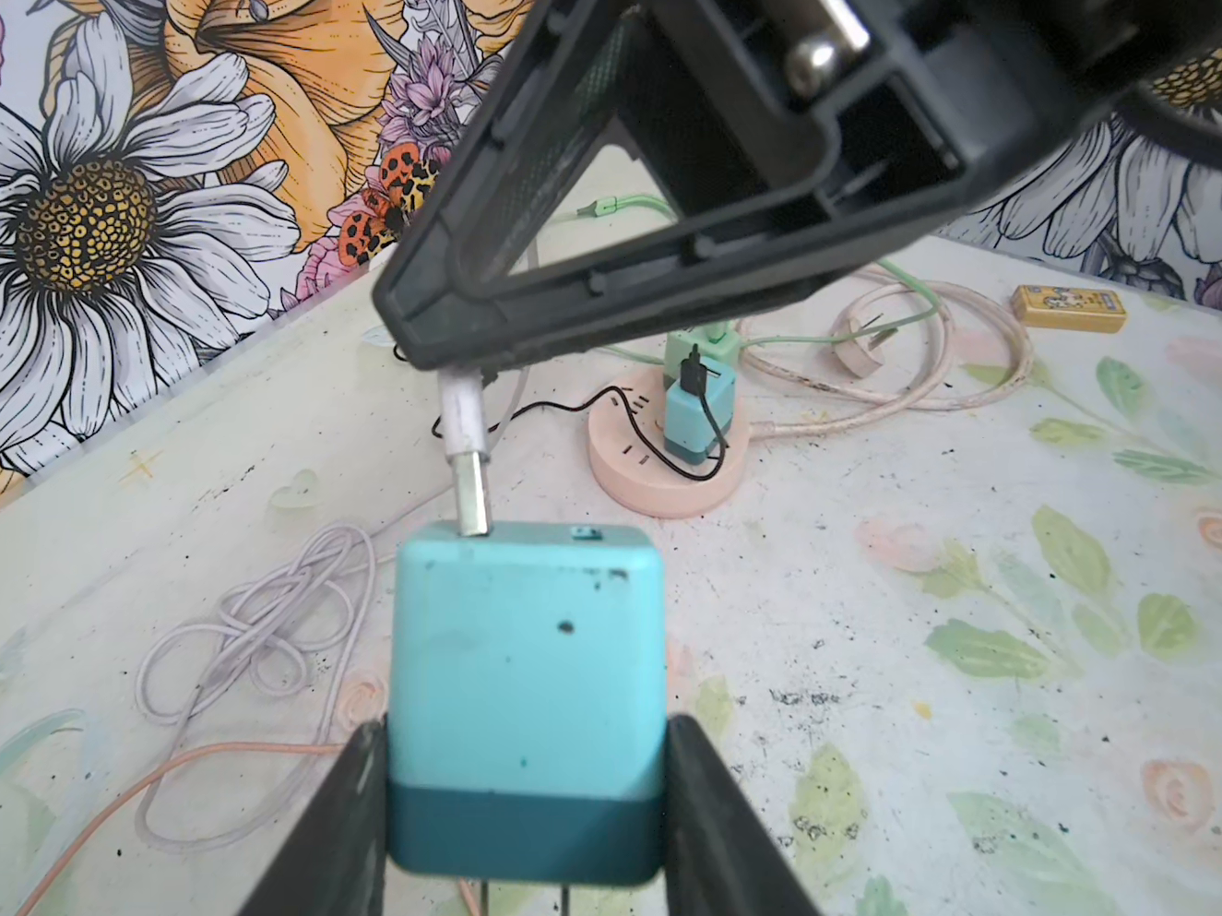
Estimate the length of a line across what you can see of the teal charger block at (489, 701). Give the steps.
True size ~ 3.9 cm
Edge pixels: (390, 698), (665, 707)
Size in pixels = sqrt((665 - 390)**2 + (707 - 698)**2) = 275 px
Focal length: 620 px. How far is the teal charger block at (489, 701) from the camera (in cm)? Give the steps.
Depth = focal length * true size / size in pixels = 620 * 3.9 / 275 = 8.8 cm
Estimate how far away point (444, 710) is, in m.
0.09
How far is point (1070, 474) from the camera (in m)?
0.37
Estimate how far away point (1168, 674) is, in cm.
29.3
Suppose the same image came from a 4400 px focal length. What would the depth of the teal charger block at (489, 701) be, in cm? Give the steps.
Depth = focal length * true size / size in pixels = 4400 * 3.9 / 275 = 62.4 cm
